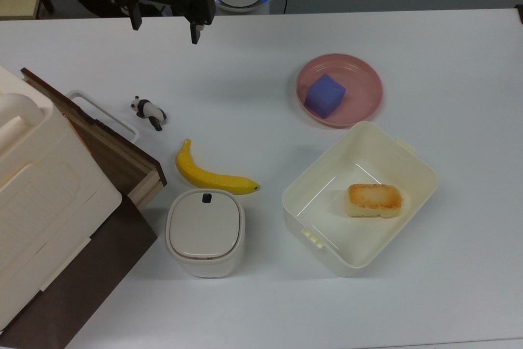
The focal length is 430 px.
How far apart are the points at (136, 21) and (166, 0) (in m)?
0.088
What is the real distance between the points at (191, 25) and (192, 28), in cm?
0.5
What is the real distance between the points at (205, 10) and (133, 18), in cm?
12.1
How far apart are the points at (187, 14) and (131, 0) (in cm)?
7.8
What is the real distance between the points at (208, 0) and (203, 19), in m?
0.027
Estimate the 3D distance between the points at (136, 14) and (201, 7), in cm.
11.9
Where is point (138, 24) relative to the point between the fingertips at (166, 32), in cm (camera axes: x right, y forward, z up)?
-4.1, -0.2, 1.0
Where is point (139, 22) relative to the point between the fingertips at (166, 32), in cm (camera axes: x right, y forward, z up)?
-4.1, 0.1, 1.5
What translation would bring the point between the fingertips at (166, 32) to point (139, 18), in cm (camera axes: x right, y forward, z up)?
-4.0, -0.3, 2.0
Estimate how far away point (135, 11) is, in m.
0.630
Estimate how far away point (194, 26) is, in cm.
62.1
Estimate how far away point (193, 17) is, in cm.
60.1
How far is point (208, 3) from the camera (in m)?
0.584
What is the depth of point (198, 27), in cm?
62.1
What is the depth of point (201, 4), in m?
0.577
